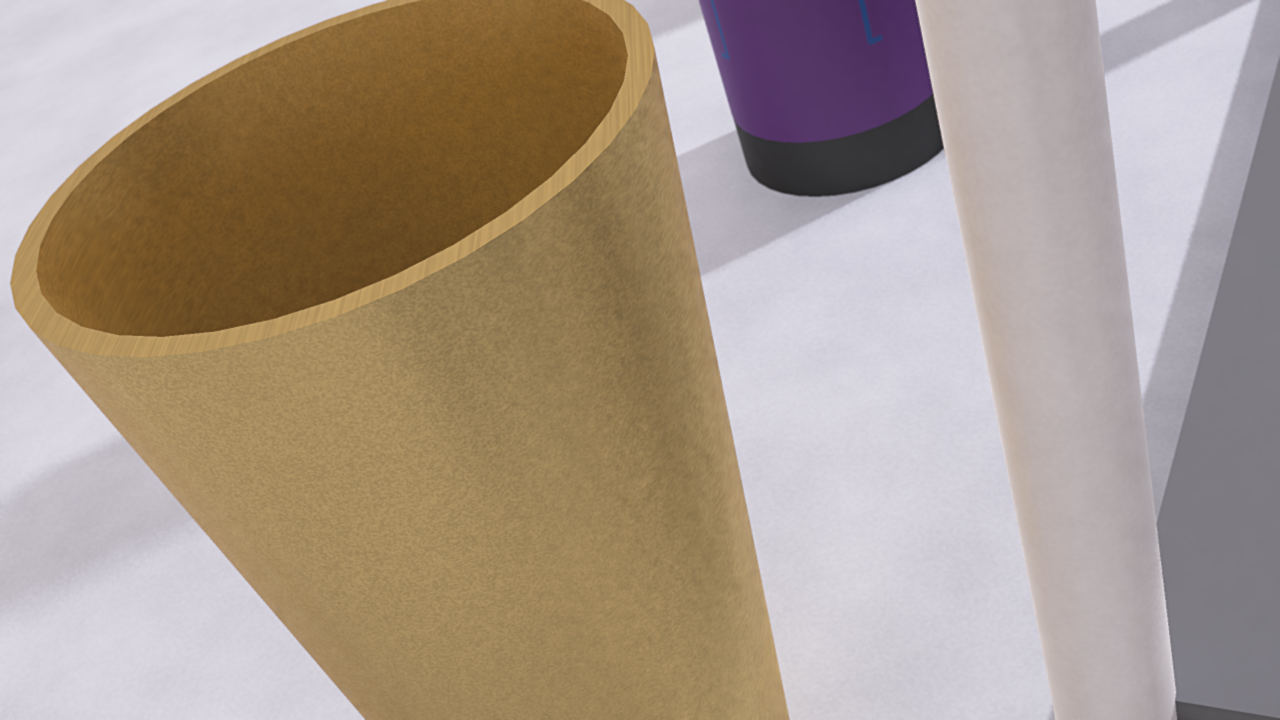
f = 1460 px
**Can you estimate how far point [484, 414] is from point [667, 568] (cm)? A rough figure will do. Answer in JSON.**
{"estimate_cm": 4}

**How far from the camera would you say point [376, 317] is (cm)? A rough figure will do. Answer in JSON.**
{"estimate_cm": 13}

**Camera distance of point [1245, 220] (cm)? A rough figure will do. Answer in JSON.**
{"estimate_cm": 26}

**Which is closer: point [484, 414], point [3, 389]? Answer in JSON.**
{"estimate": "point [484, 414]"}

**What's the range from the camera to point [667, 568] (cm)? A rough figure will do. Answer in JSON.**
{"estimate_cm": 17}

